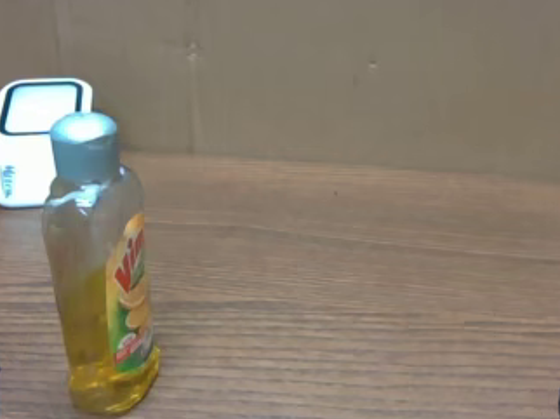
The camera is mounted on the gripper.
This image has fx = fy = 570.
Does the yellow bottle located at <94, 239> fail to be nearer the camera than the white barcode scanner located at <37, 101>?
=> no
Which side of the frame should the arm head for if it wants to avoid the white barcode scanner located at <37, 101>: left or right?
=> right
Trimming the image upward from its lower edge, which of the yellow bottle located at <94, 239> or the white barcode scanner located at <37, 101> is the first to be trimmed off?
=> the yellow bottle
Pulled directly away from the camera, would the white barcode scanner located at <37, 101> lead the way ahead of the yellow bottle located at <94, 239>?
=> yes
